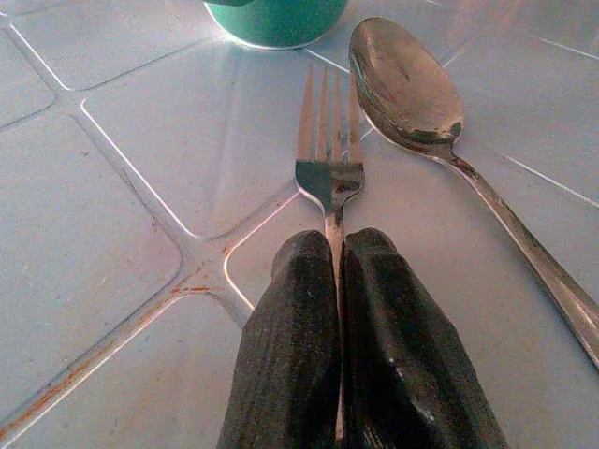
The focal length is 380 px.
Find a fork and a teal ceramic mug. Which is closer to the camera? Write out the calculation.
Fork: at (329, 177), depth ≈ 12.6 cm
Teal ceramic mug: at (267, 23), depth ≈ 17.0 cm
Compare the depths: 12.6 < 17.0
Closer to the camera: fork
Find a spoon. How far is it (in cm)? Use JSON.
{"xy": [408, 98], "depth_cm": 13.6}
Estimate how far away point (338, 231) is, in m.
0.114
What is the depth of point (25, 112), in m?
0.146
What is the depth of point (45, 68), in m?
0.168
